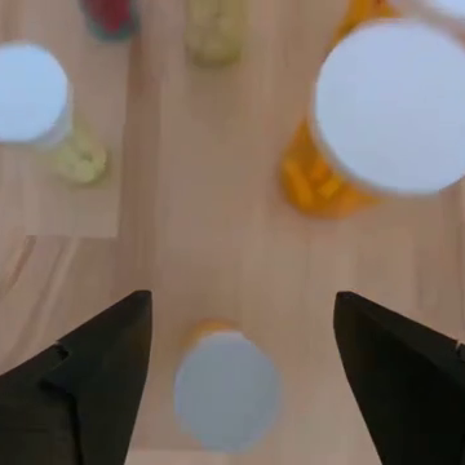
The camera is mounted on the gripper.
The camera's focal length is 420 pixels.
Could you tell me the width of the small orange bottle located at [227, 390]?
1) 5.8 centimetres
2) 12.2 centimetres
3) 1.3 centimetres
4) 2.7 centimetres
-> 4) 2.7 centimetres
If I'm looking through this camera, how far away is the small orange bottle located at [227, 390]?
1) 10.2 centimetres
2) 88.3 centimetres
3) 43.0 centimetres
4) 20.9 centimetres
-> 1) 10.2 centimetres
How far is the small orange bottle located at [227, 390] from the wide capped bottle located at [403, 105]?
1) 8.3 centimetres
2) 4.0 centimetres
3) 2.0 centimetres
-> 1) 8.3 centimetres
